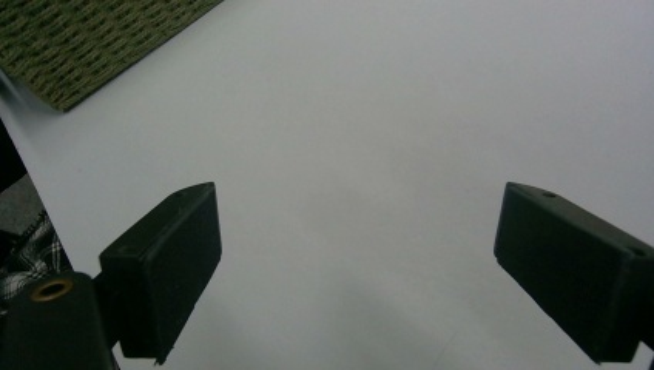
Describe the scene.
Two dark gripper fingers are open above a mostly bare white surface. Part of an olive-green woven item shows in the top left corner. Some black-and-white plaid fabric is visible past the surface's left edge.
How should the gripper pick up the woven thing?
Pinch it gently by its edge.
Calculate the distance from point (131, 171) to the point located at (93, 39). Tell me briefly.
~0.162 m
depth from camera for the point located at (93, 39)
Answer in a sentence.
Its depth is about 0.338 m.
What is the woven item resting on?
The woven item is on the white surface.
